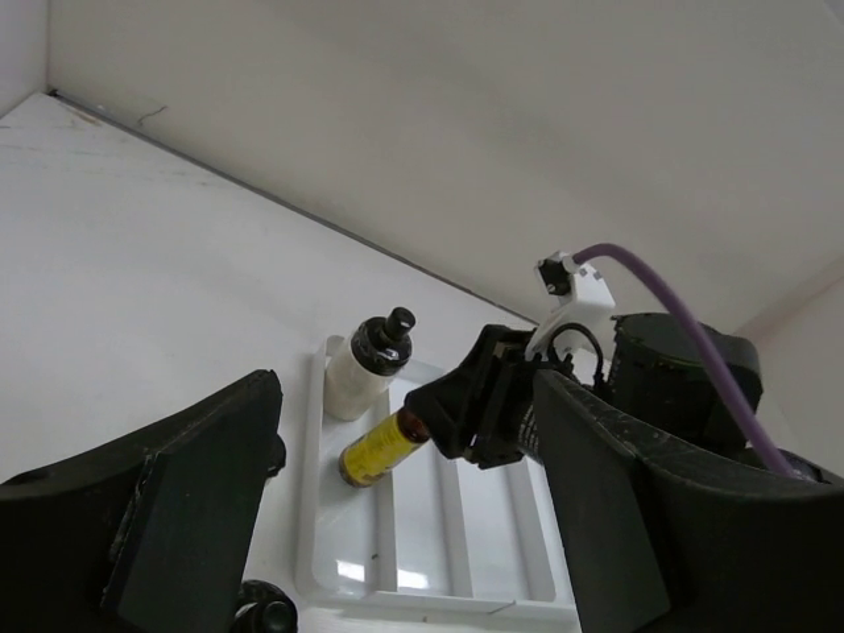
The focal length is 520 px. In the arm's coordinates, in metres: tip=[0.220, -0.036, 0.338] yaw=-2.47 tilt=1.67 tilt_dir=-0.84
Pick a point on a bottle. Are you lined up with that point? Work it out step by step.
Bottle: pixel (371, 356)
Where the gripper would land if it went straight down: below the image
Gap right in the image ≈ 0.091 m
Gap up in the image ≈ 0.228 m
Image right, in the arm's axes = (cos(yaw), sin(yaw)) = (cos(-2.47), sin(-2.47)) = (-0.783, -0.622)
Image up, in the arm's axes = (-sin(yaw), cos(yaw)) = (0.622, -0.783)
Move = gap right × image right + gap up × image up = 0.091 × (-0.783, -0.622) + 0.228 × (0.622, -0.783) = (0.071, -0.235) m
New position = tip + move = (0.220, -0.036) + (0.071, -0.235) = (0.291, -0.271) m
Length of the move = √(0.071² + (-0.235)²) = 0.245 m
Lined up (within 0.02 m)? 0.245 ≥ 0.02, so no
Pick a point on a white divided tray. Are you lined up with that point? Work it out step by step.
White divided tray: pixel (446, 534)
Where the gripper would land if it went straight down: below the image
Gap right in the image ≈ 0.238 m
Gap up in the image ≈ 0.130 m
Image right, in the arm's axes = (cos(yaw), sin(yaw)) = (cos(-2.47), sin(-2.47)) = (-0.783, -0.622)
Image up, in the arm's axes = (-sin(yaw), cos(yaw)) = (0.622, -0.783)
Move = gap right × image right + gap up × image up = 0.238 × (-0.783, -0.622) + 0.130 × (0.622, -0.783) = (-0.105, -0.250) m
New position = tip + move = (0.220, -0.036) + (-0.105, -0.250) = (0.115, -0.286) m
Length of the move = √((-0.105)² + (-0.250)²) = 0.271 m
Lined up (within 0.02 m)? 0.271 ≥ 0.02, so no
